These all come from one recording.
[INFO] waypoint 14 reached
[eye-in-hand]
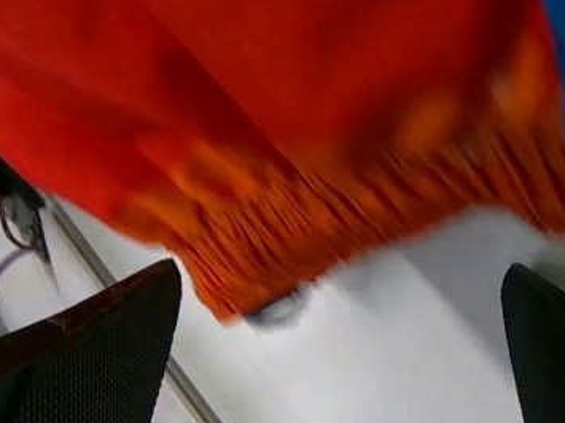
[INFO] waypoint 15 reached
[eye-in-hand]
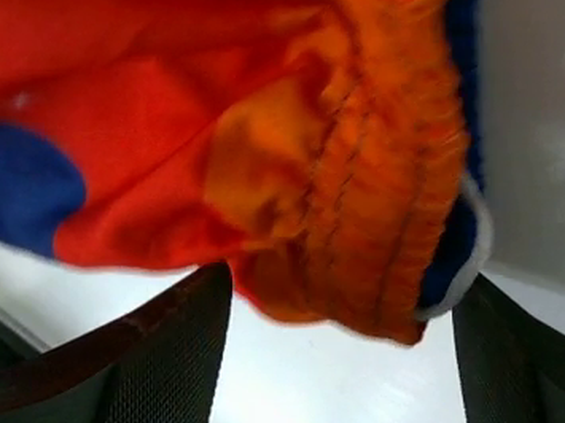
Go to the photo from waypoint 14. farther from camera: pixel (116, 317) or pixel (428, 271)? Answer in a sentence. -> Measured from the camera, the farther of pixel (116, 317) and pixel (428, 271) is pixel (428, 271).
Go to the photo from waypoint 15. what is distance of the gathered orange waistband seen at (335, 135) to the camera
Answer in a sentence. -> The image puts the gathered orange waistband seen at (335, 135) at a depth of 11.5 centimeters.
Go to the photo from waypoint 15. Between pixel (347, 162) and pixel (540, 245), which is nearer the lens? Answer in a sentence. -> Comparing pixel (540, 245) with pixel (347, 162), the nearer to the camera is pixel (347, 162).
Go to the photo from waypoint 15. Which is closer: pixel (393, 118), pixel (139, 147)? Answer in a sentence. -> Looking at pixel (393, 118) and pixel (139, 147), what sits nearer the lens is pixel (393, 118).
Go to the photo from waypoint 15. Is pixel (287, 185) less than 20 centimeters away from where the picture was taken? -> Yes.
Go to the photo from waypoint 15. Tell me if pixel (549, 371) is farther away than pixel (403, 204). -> No.
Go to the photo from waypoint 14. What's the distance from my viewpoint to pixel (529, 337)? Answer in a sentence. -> Pixel (529, 337) sits 11.8 centimeters from the camera.
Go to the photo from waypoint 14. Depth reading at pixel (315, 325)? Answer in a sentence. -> The camera is separated from pixel (315, 325) by 24.1 centimeters.
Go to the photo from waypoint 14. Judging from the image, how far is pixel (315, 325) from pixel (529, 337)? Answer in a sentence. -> As the crow flies, pixel (315, 325) to pixel (529, 337) is 12.9 centimeters.
